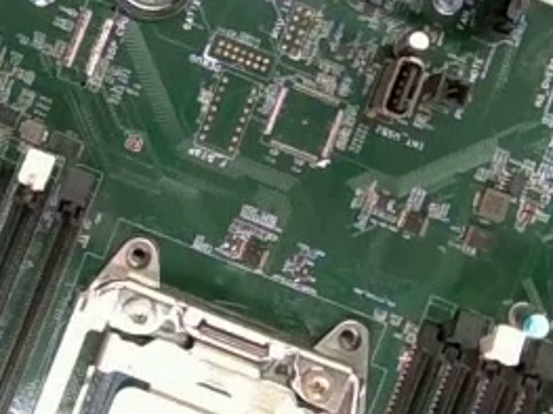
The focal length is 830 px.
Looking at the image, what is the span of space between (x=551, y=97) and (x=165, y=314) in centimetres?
11.0

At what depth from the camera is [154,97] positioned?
0.202 m

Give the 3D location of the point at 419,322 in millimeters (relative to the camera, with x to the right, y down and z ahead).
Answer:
(35, 28, 216)

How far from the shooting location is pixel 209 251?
20.7cm

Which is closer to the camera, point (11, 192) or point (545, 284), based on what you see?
point (11, 192)

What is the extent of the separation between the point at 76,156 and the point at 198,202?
3.2cm

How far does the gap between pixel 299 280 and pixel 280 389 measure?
26 millimetres

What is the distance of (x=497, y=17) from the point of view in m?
0.198

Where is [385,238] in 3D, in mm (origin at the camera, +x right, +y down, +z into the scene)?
(27, 7, 213)

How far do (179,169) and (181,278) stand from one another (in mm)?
27

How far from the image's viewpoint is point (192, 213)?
206 millimetres

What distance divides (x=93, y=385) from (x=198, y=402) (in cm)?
2.6

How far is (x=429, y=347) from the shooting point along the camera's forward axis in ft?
0.684

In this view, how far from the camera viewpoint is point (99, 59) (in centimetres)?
20.0

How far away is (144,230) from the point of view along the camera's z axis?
205 millimetres

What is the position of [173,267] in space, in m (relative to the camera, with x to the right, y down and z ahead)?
(-0.026, 0.015, 0.207)

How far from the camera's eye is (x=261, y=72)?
0.674 ft

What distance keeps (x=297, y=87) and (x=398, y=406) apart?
0.270ft

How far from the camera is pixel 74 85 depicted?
20.0cm
